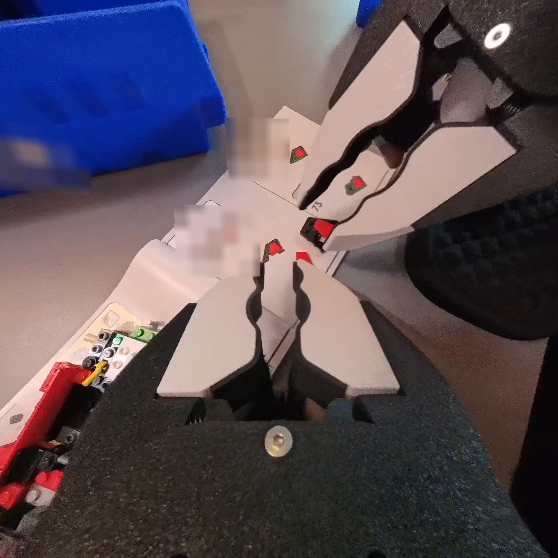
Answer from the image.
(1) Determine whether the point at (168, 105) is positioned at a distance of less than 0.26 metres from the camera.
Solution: Yes
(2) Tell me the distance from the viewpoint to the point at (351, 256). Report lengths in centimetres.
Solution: 19.0 centimetres
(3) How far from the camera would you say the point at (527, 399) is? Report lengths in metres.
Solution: 0.162 metres
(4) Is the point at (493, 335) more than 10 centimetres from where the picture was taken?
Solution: Yes
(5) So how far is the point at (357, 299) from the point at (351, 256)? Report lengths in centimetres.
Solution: 10.1 centimetres
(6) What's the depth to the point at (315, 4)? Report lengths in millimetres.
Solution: 294 millimetres
